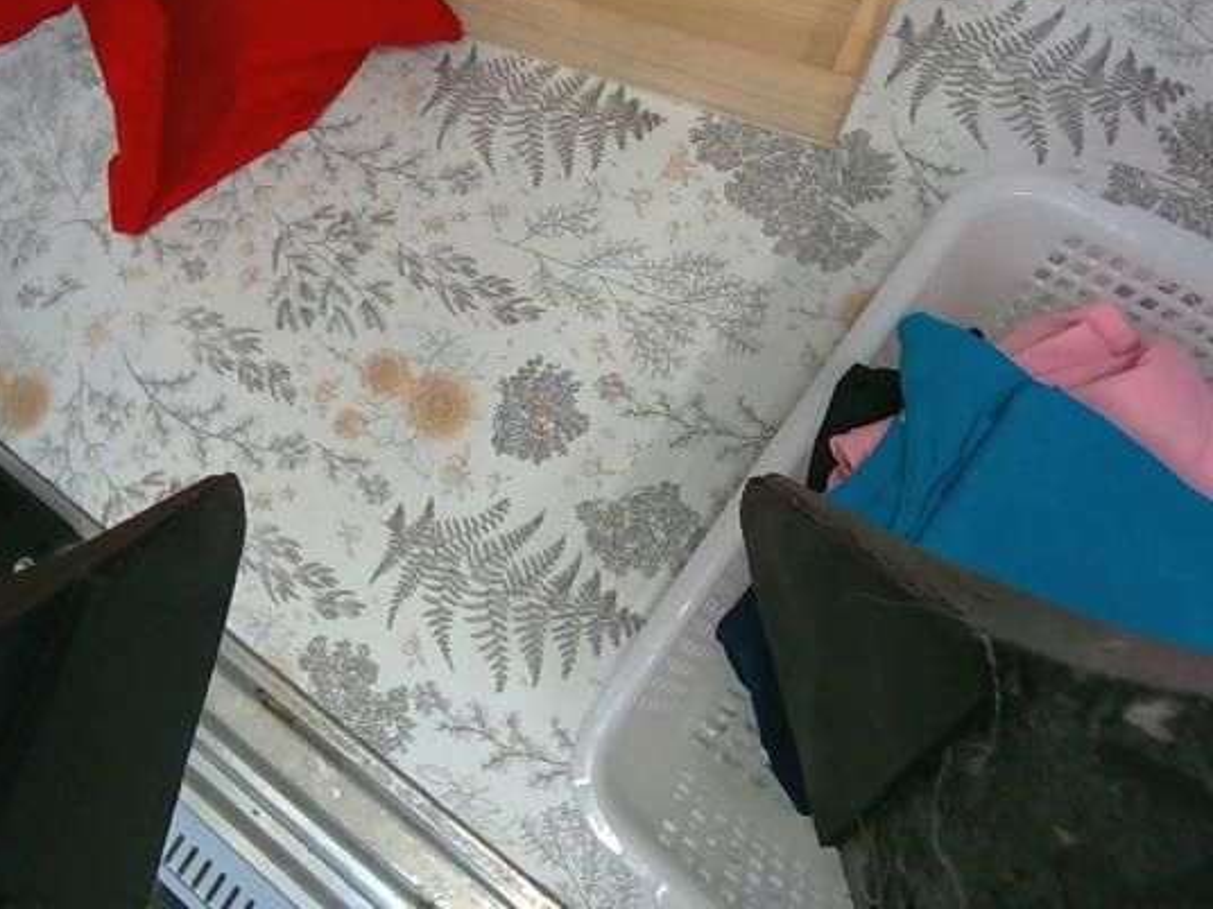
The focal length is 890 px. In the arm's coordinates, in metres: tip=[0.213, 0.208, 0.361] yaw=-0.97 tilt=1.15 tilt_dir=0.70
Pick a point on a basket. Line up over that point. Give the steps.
Basket: pixel (677, 790)
Where the gripper would land: (640, 575)
Error right in the image ≈ 0.016 m
Error up in the image ≈ -0.102 m
Image right, in the arm's axes = (cos(yaw), sin(yaw)) = (cos(-0.97), sin(-0.97)) = (0.565, -0.825)
Image up, in the arm's axes = (-sin(yaw), cos(yaw)) = (0.825, 0.565)
Move = error right × image right + error up × image up = 0.016 × (0.565, -0.825) + (-0.102) × (0.825, 0.565) = (-0.075, -0.071) m
Goal = tip + move = (0.213, 0.208) + (-0.075, -0.071) = (0.138, 0.137) m
Length of the move = √((-0.075)² + (-0.071)²) = 0.103 m
Lined up already (within 0.02 m)? 0.103 ≥ 0.02, so no
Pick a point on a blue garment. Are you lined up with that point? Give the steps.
Blue garment: pixel (1003, 478)
Where the gripper would land: (640, 575)
Error right in the image ≈ 0.153 m
Error up in the image ≈ 0.030 m
Image right, in the arm's axes = (cos(yaw), sin(yaw)) = (cos(-0.97), sin(-0.97)) = (0.565, -0.825)
Image up, in the arm's axes = (-sin(yaw), cos(yaw)) = (0.825, 0.565)
Move = error right × image right + error up × image up = 0.153 × (0.565, -0.825) + 0.030 × (0.825, 0.565) = (0.111, -0.109) m
Goal = tip + move = (0.213, 0.208) + (0.111, -0.109) = (0.324, 0.099) m
Length of the move = √(0.111² + (-0.109)²) = 0.156 m
Lined up (within 0.02 m)? 0.156 ≥ 0.02, so no
